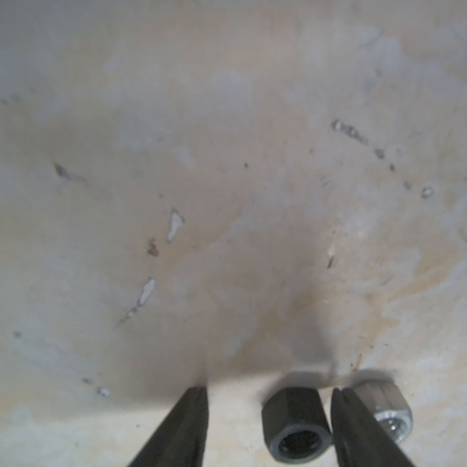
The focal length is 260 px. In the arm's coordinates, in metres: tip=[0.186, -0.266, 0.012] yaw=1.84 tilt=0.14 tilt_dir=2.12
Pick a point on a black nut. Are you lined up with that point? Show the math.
Black nut: at (295, 424)
Where the gripper would land: (261, 388)
Error right in the image ≈ 0.010 m
Error up in the image ≈ -0.001 m
Image right, in the arm's axes = (cos(yaw), sin(yaw)) = (cos(1.84), sin(1.84)) = (-0.266, 0.964)
Image up, in the arm's axes = (-sin(yaw), cos(yaw)) = (-0.964, -0.266)
Move = error right × image right + error up × image up = 0.010 × (-0.266, 0.964) + (-0.001) × (-0.964, -0.266) = (-0.002, 0.010) m
Target = tip + move = (0.186, -0.266) + (-0.002, 0.010) = (0.184, -0.256) m
Length of the move = √((-0.002)² + 0.010²) = 0.010 m
Lined up (within 0.02 m)? 0.010 < 0.02, so yes
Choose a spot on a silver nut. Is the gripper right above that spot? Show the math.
Silver nut: at (391, 411)
Where the gripper would land: (261, 388)
Error right in the image ≈ 0.048 m
Error up in the image ≈ -0.007 m
Image right, in the arm's axes = (cos(yaw), sin(yaw)) = (cos(1.84), sin(1.84)) = (-0.266, 0.964)
Image up, in the arm's axes = (-sin(yaw), cos(yaw)) = (-0.964, -0.266)
Move = error right × image right + error up × image up = 0.048 × (-0.266, 0.964) + (-0.007) × (-0.964, -0.266) = (-0.006, 0.048) m
Target = tip + move = (0.186, -0.266) + (-0.006, 0.048) = (0.180, -0.218) m
Length of the move = √((-0.006)² + 0.048²) = 0.048 m
Lined up (within 0.02 m)? 0.048 ≥ 0.02, so no
